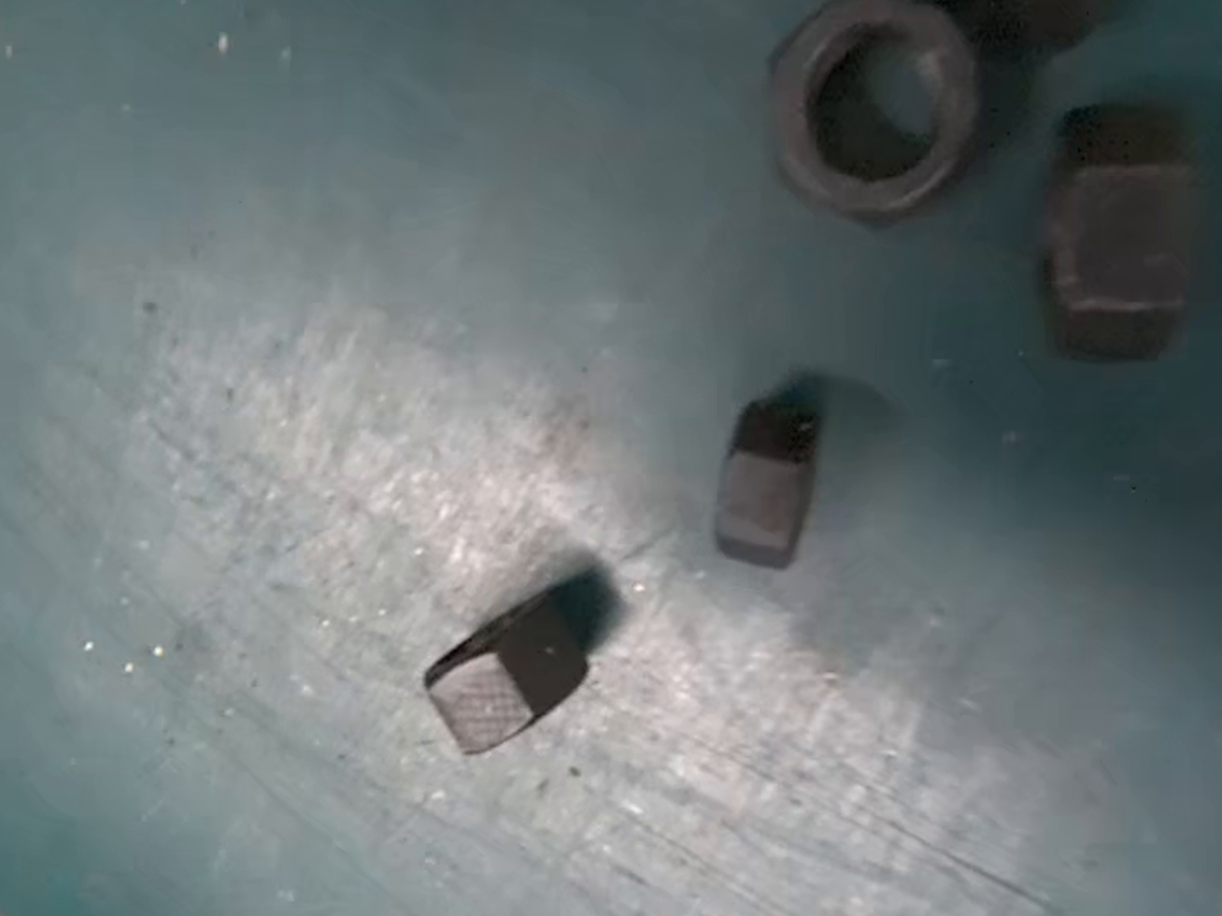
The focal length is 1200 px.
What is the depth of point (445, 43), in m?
0.16
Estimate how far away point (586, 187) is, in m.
0.16
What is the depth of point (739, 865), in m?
0.18
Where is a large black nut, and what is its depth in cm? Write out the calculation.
Position in the image: (879, 57)
Edges: (771, 65), (973, 141)
Apparent size = sqrt((973 - 771)**2 + (141 - 65)**2) = 216 px
Real size ~ 2.5 cm
Depth = focal length * real size / apparent size = 1200 * 2.5 / 216 = 13.9 cm
